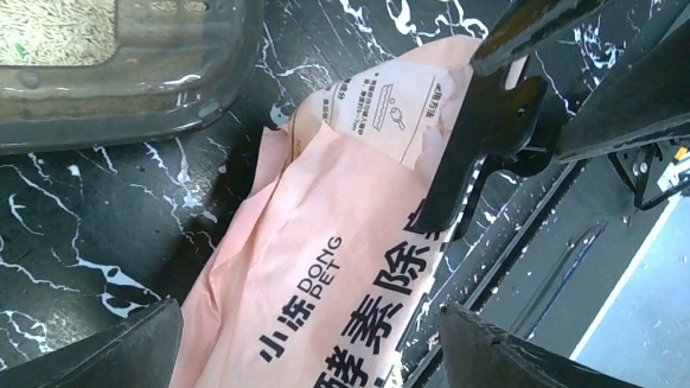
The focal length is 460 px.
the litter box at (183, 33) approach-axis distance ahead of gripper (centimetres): 14
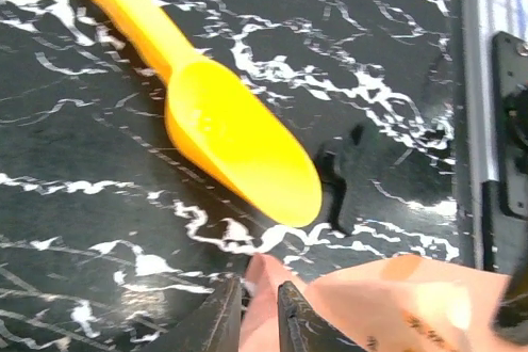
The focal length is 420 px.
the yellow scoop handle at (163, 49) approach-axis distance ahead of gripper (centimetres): 17
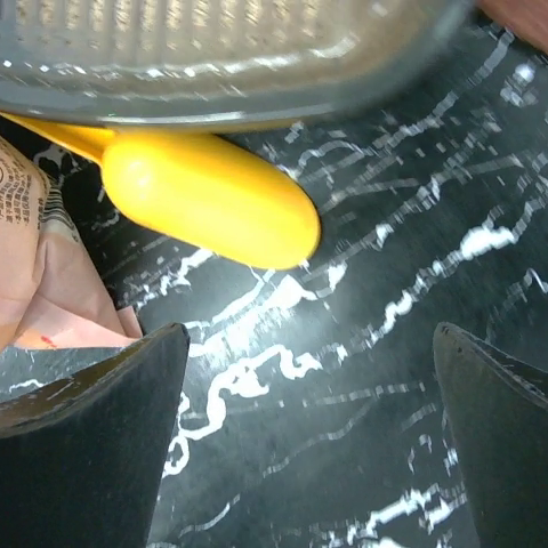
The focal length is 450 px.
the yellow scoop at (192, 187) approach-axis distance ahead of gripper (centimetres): 9
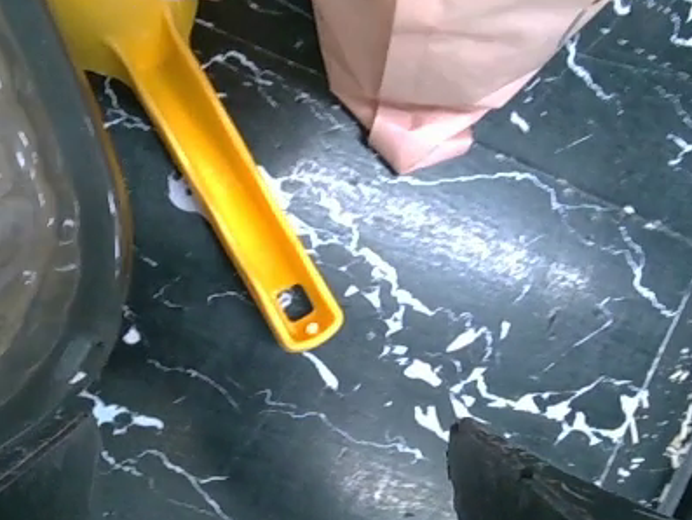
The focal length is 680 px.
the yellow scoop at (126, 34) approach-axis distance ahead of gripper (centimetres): 13
